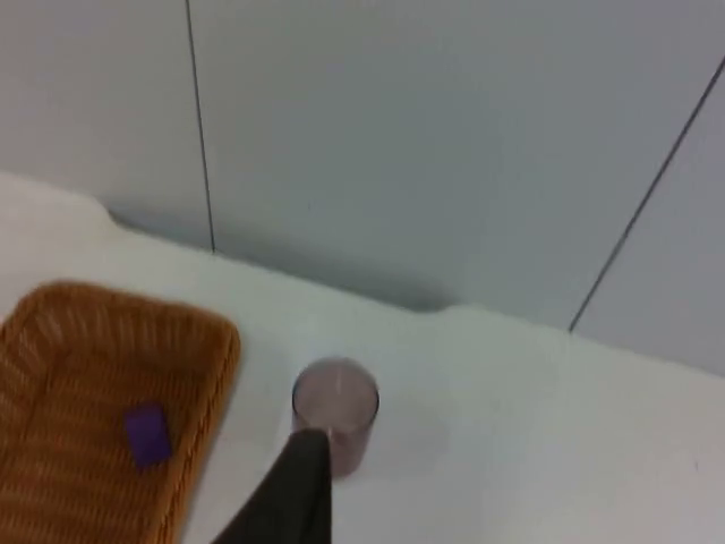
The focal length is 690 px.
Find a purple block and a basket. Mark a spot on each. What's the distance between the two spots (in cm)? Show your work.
Purple block: at (147, 431), depth ≈ 57.9 cm
Basket: at (88, 351), depth ≈ 65.6 cm
Difference in the image plane ≈ 9.9 cm
Depth difference = 65.6 - 57.9 = 7.7 cm
Distance = sqrt(difference in the image plane^2 + depth difference^2) = sqrt(9.9^2 + 7.7^2) = 12.5 cm
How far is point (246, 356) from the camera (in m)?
0.680
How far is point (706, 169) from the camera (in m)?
0.546
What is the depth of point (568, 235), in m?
0.637
